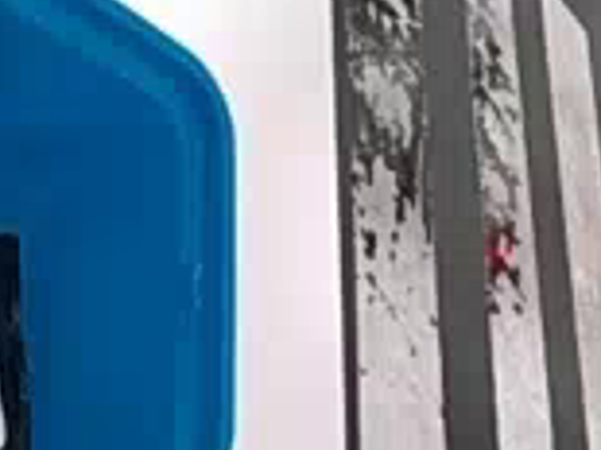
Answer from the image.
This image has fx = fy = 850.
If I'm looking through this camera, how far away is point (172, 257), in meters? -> 0.25 m.
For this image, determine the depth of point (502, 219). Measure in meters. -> 2.83 m.
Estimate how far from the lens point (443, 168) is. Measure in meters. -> 2.53 m.
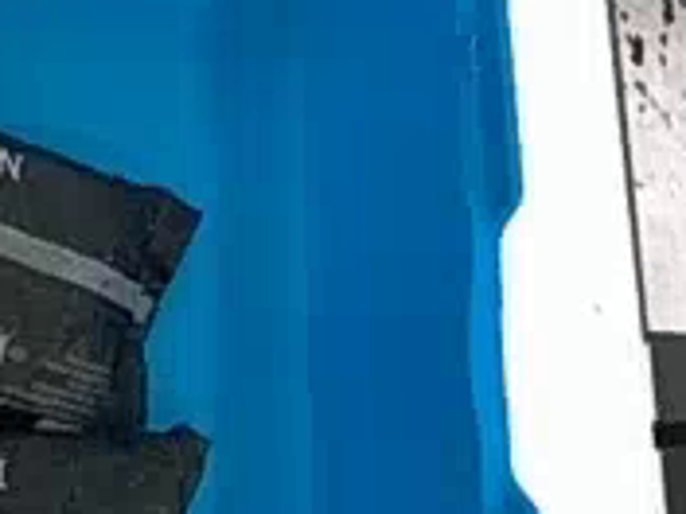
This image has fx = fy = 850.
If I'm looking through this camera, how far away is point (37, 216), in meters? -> 0.20 m.
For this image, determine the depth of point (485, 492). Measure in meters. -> 0.24 m.
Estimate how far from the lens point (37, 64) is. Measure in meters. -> 0.24 m.
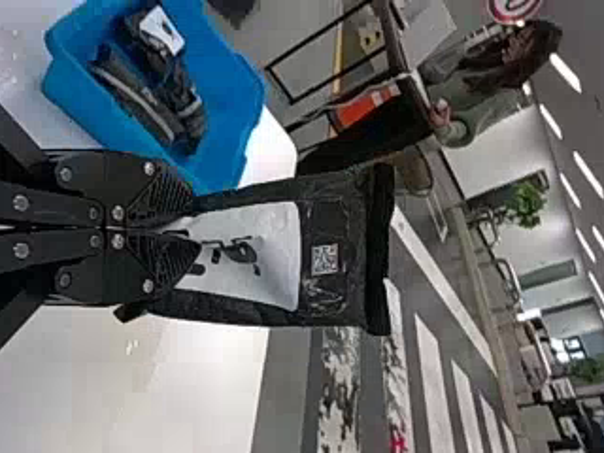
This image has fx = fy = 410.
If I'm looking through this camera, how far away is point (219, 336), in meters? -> 0.50 m.
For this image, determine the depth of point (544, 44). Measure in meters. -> 1.67 m.
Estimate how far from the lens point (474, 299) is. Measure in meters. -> 6.38 m.
